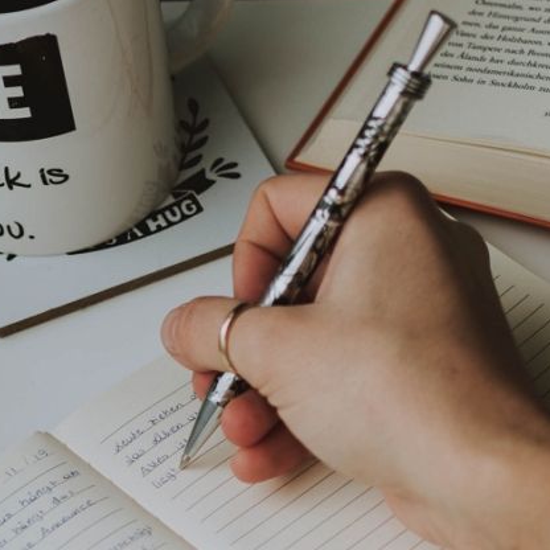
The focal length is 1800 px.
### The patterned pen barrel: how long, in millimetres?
128

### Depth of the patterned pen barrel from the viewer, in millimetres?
445

